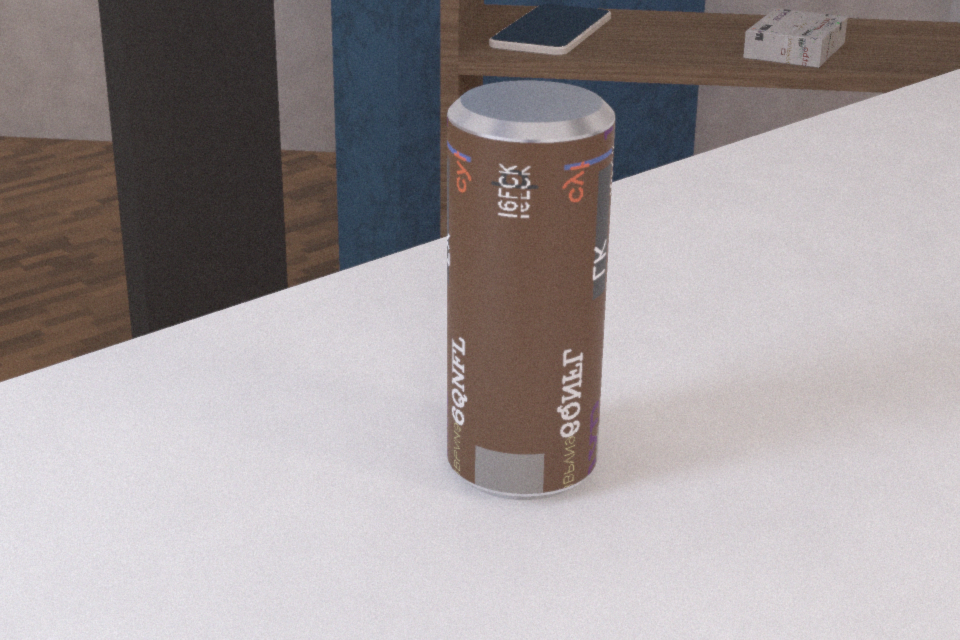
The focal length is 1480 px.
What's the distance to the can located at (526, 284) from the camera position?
464mm
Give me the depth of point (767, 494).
508mm
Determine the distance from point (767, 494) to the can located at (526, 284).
119mm
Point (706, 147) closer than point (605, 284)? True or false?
False
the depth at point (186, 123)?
1861mm
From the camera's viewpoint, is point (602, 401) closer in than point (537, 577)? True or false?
False
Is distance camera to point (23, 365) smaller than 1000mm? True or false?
False
